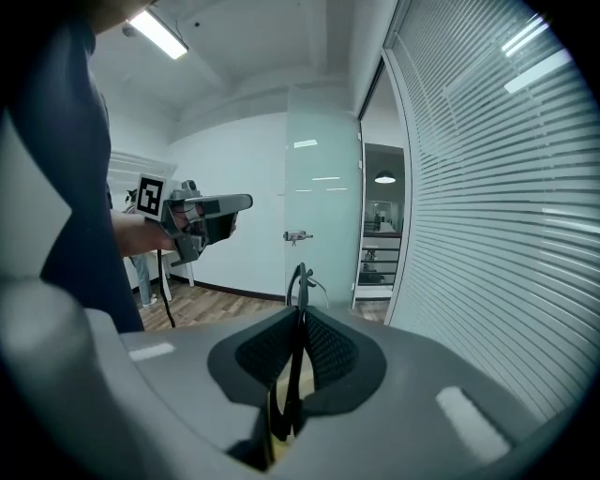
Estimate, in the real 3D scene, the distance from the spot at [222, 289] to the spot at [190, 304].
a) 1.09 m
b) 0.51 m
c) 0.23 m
b
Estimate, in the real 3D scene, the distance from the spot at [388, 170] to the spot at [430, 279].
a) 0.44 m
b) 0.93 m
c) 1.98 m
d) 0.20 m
c
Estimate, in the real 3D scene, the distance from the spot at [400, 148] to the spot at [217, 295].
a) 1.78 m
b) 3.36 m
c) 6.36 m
b
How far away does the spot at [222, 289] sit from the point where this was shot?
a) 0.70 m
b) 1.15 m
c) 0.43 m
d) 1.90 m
d
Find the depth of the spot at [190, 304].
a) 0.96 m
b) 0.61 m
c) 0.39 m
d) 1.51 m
d
